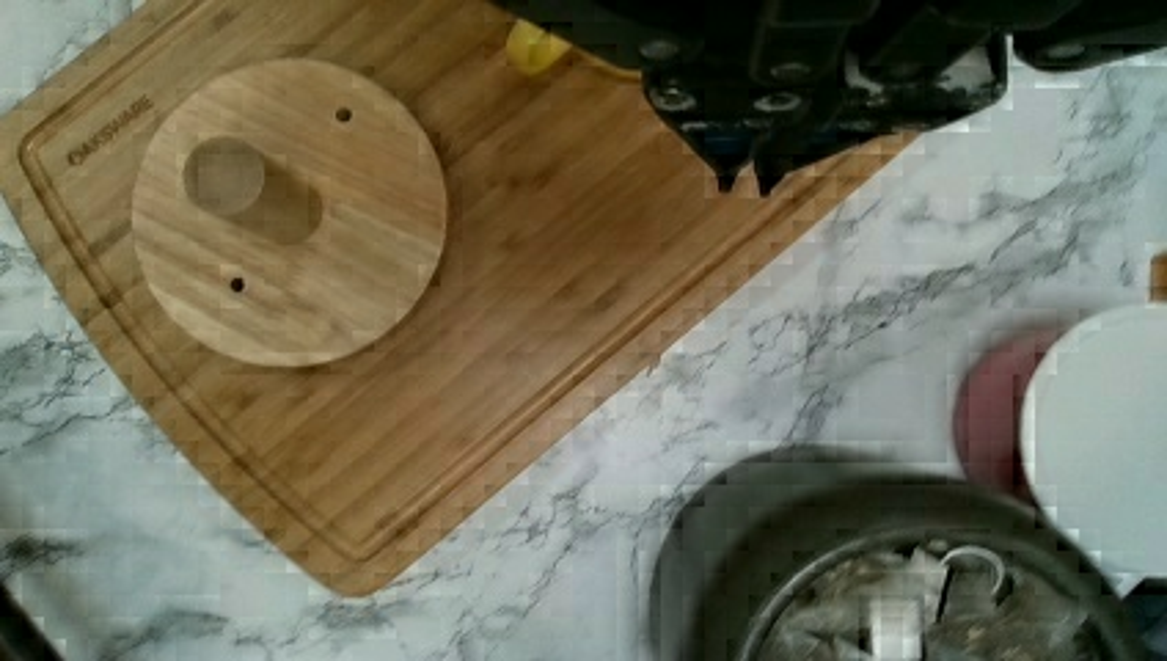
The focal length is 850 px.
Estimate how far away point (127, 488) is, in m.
0.42
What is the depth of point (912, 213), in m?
0.43
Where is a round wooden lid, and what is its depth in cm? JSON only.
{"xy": [290, 191], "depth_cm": 35.1}
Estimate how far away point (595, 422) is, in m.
0.42
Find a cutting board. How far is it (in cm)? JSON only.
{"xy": [359, 447], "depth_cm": 40.5}
